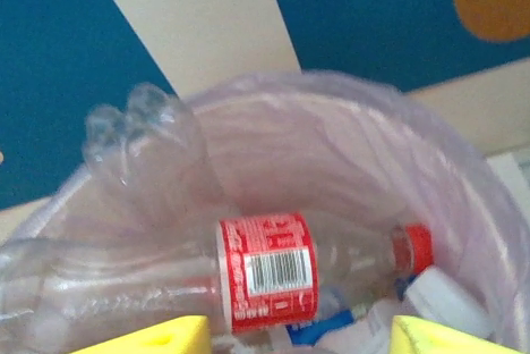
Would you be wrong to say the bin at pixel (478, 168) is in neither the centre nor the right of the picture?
Yes.
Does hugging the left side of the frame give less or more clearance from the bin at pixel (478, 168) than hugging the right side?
More.
